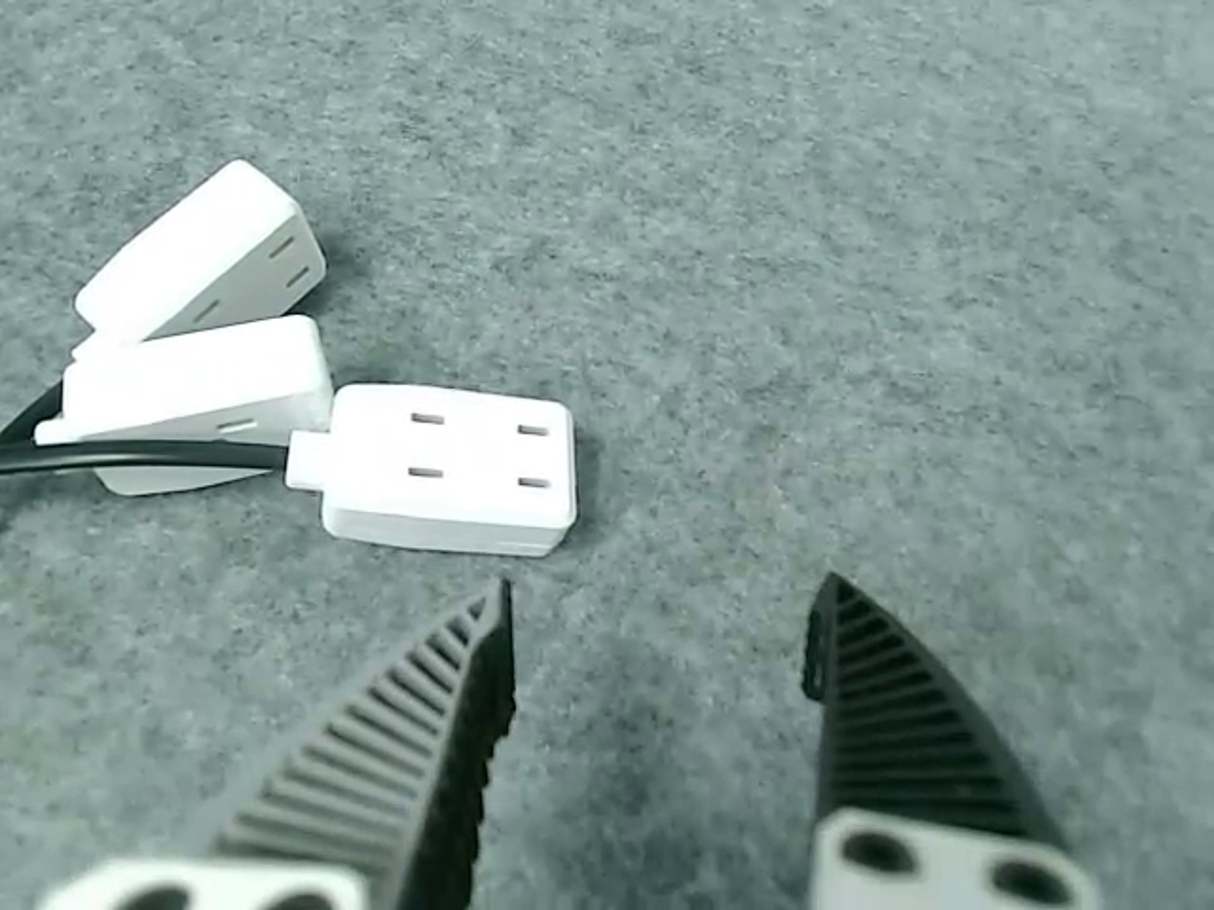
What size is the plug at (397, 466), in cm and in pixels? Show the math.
Real span ≈ 5.8 cm
Edge pixels: (289, 459), (573, 478)
Span in pixels = √((573 − 289)² + (478 − 459)²) = 285 px
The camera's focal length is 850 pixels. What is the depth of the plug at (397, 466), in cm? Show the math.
Depth = focal length × real span ÷ span in pixels = 850 × 5.8 ÷ 285 = 17.3 cm
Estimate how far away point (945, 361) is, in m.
0.23
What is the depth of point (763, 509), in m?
0.20
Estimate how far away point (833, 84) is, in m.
0.28
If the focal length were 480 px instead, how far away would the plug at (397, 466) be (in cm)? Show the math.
Depth = focal length × real span ÷ span in pixels = 480 × 5.8 ÷ 285 = 9.8 cm
